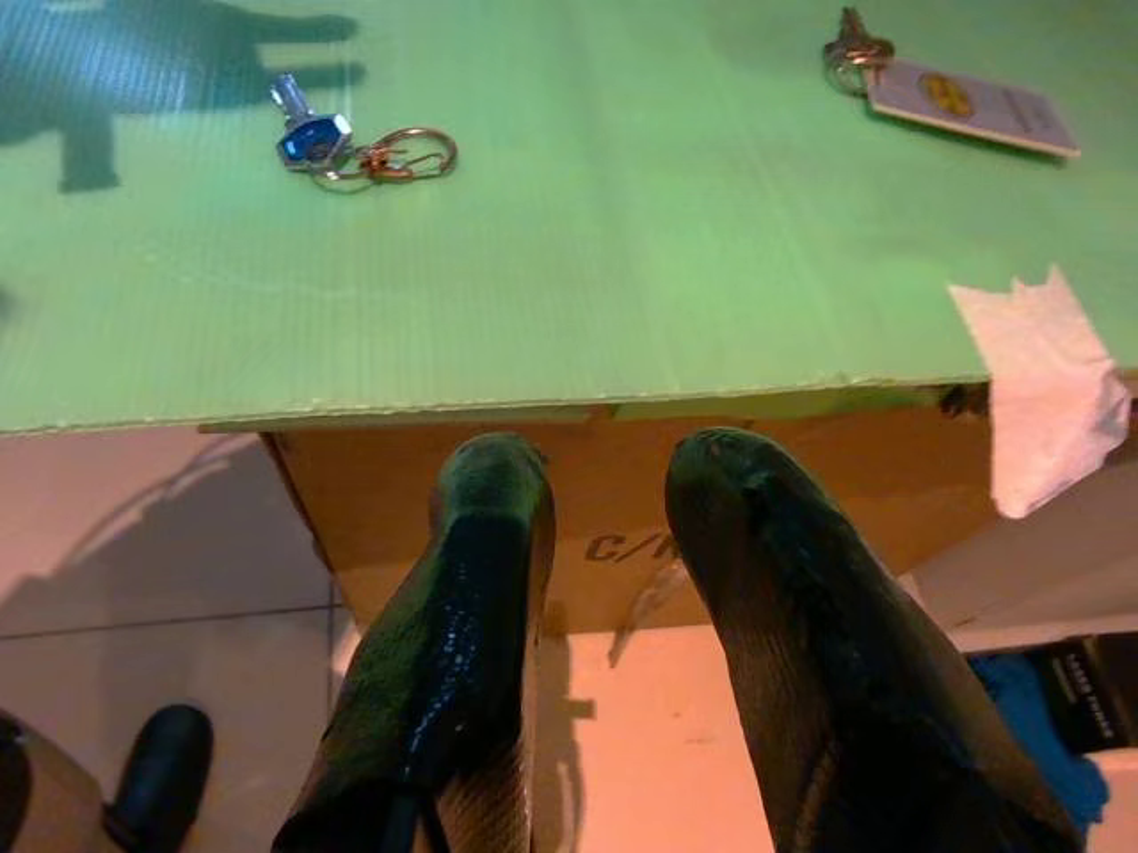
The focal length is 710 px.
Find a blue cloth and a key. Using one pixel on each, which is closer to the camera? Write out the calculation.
Blue cloth: at (1085, 804), depth ≈ 67.4 cm
Key: at (313, 143), depth ≈ 20.8 cm
Compare the depths: 20.8 < 67.4
Answer: key
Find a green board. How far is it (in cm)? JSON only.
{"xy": [669, 221], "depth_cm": 21.9}
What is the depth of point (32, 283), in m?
0.177
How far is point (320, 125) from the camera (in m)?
0.210
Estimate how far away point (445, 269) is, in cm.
19.6
